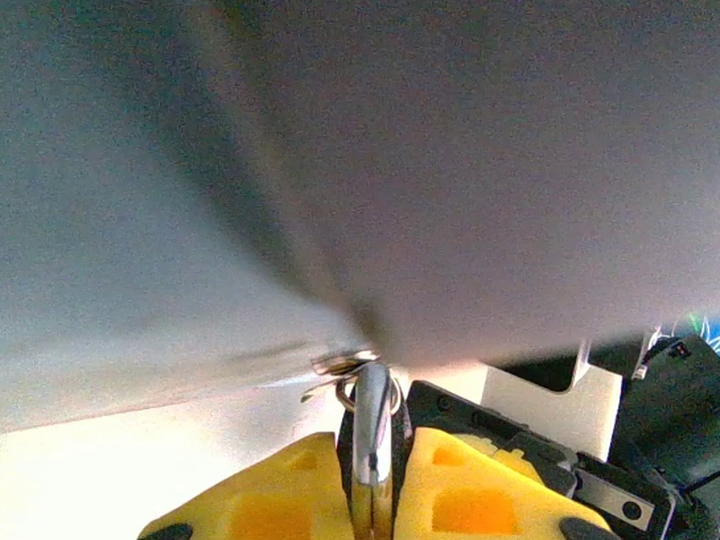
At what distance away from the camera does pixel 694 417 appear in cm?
23.0

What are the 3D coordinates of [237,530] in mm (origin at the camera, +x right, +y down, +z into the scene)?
(-15, 32, 63)

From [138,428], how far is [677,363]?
23.0 cm

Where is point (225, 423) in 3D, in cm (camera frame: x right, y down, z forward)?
(-4.8, 5.5, 18.7)

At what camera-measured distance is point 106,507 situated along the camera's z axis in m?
0.126

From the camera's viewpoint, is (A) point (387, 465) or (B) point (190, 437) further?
(B) point (190, 437)

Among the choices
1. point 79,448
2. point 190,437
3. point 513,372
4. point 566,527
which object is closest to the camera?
point 566,527

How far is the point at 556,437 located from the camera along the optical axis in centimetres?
20.2

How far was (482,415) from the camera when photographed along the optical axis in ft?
0.672

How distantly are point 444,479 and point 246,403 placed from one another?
145 millimetres

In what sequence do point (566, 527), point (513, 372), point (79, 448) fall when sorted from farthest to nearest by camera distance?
point (513, 372)
point (79, 448)
point (566, 527)

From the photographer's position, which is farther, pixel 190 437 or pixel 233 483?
pixel 190 437

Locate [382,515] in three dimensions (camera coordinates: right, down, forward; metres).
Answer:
(0.003, 0.033, 0.069)

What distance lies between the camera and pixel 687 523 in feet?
0.798

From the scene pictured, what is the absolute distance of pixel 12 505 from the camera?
10.1 cm

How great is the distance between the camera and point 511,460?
173mm

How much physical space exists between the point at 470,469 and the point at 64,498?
0.093 meters

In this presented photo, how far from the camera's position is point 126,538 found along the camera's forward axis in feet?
0.437

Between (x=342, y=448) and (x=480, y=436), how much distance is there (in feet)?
0.393

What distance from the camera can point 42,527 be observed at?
10.8 centimetres

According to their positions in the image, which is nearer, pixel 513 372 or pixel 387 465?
pixel 387 465

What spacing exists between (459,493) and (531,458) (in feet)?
0.391

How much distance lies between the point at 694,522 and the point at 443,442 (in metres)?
0.238
